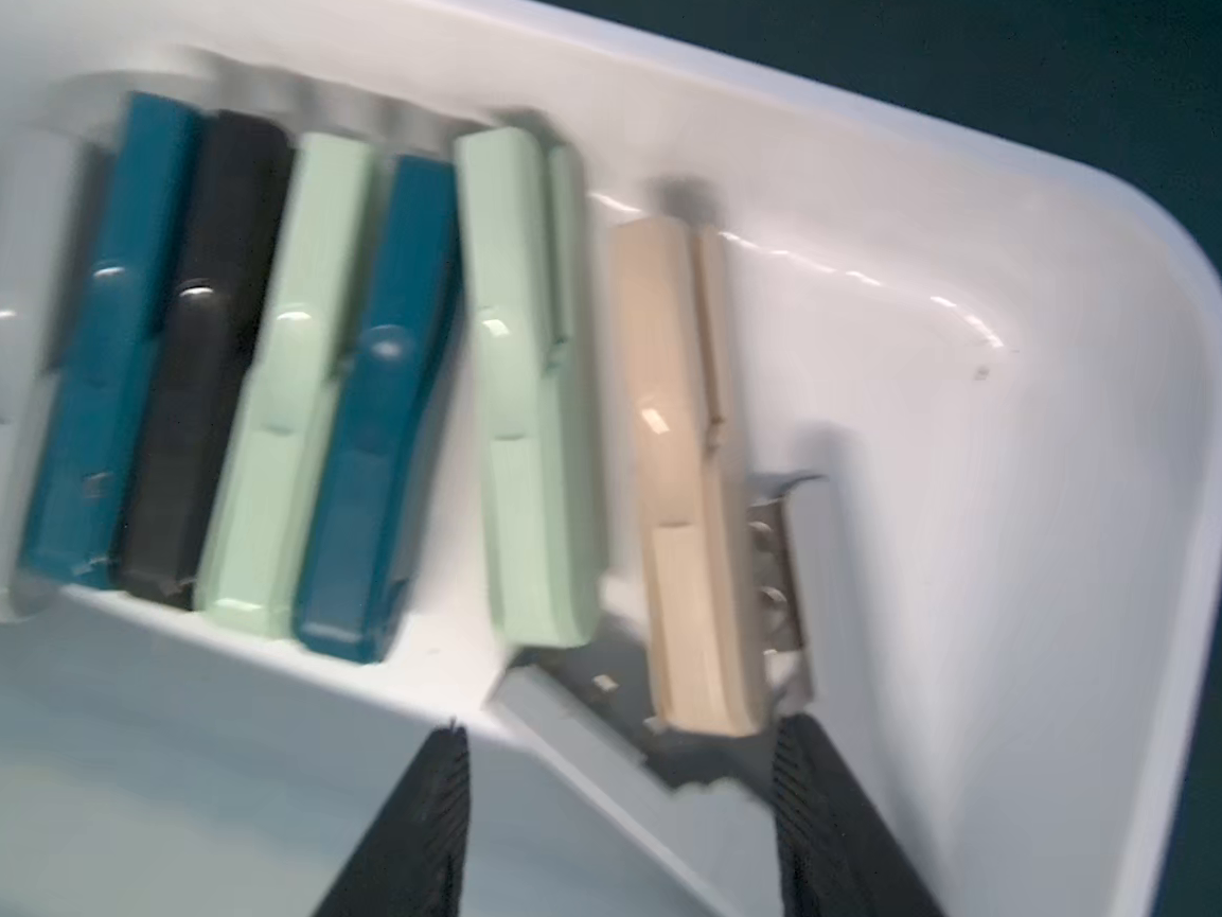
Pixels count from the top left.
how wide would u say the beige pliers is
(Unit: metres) 0.033 m
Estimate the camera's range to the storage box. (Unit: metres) 0.220 m
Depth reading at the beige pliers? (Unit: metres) 0.205 m
